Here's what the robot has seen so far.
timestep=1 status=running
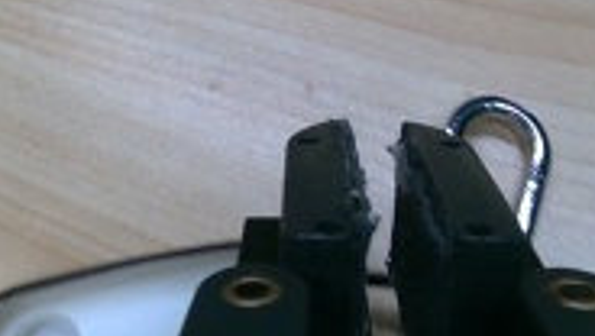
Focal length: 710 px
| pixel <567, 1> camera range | 15 cm |
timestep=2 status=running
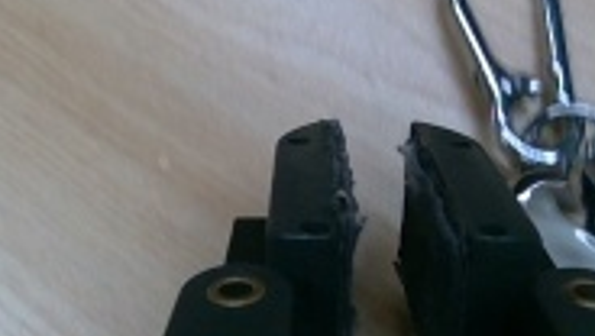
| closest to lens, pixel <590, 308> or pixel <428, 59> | pixel <590, 308> |
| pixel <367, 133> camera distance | 12 cm |
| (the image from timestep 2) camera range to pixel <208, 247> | 12 cm |
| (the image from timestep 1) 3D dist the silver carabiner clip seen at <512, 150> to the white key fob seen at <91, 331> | 9 cm |
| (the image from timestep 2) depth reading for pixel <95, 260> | 12 cm |
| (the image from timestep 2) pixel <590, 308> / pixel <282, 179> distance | 4 cm |
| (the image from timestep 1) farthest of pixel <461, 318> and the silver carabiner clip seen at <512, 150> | the silver carabiner clip seen at <512, 150> |
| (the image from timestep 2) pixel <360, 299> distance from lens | 11 cm |
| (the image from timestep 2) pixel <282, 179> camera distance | 9 cm |
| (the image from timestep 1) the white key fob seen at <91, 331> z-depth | 12 cm |
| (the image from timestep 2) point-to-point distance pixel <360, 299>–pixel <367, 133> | 3 cm |
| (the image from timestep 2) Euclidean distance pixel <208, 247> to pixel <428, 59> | 5 cm |
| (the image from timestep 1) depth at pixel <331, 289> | 8 cm |
